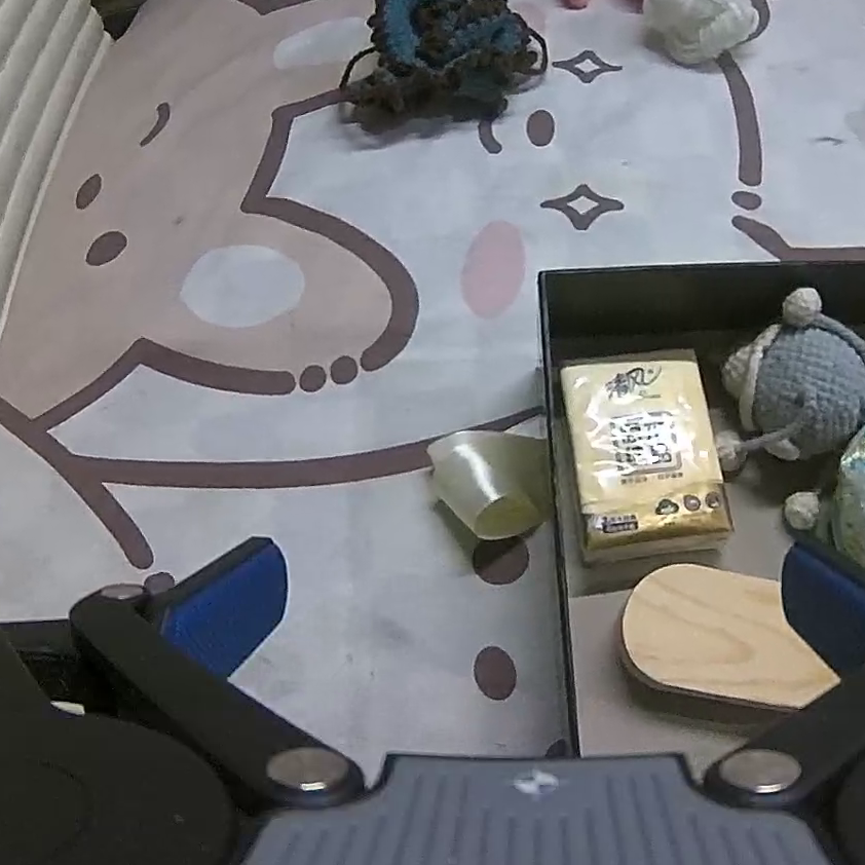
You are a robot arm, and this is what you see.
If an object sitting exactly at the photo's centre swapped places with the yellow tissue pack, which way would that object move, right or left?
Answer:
right
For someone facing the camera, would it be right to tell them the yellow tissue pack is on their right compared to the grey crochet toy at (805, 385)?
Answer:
yes
